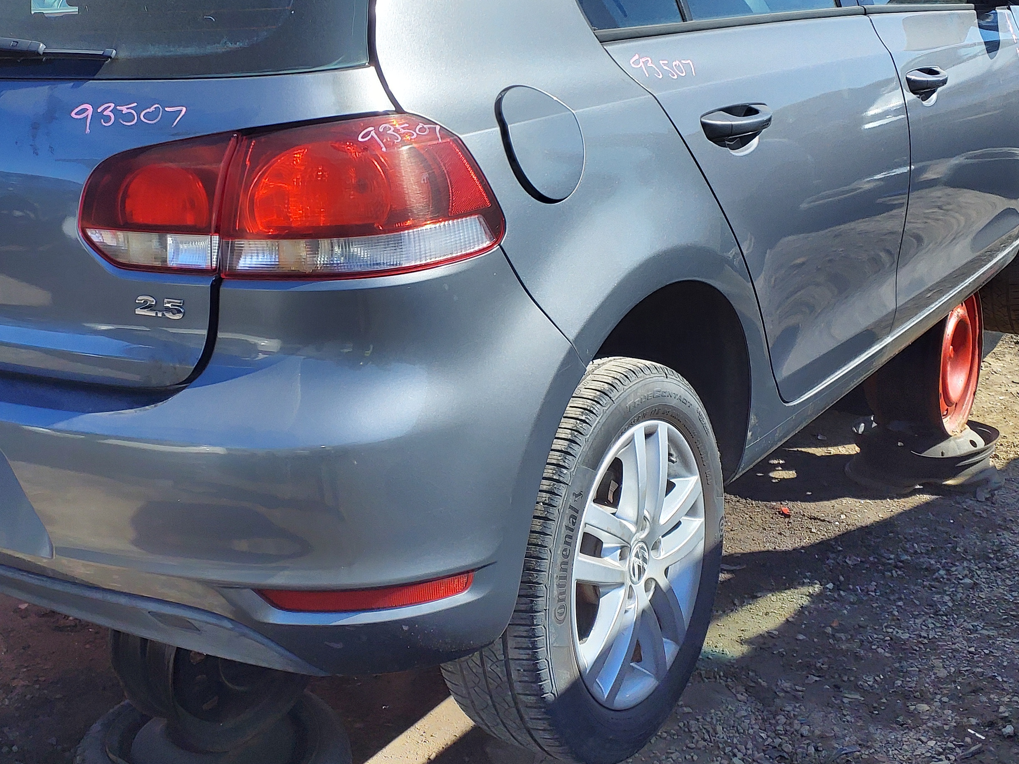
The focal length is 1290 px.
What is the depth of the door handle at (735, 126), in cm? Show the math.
Opposite edges: (706, 137), (771, 114)
Physical size ~ 10.3 cm
Apparent size = sqrt((771 - 706)**2 + (137 - 114)**2) = 69 px
Distance from the camera = focal length * physical size / apparent size = 1290 * 10.3 / 69 = 192.6 cm
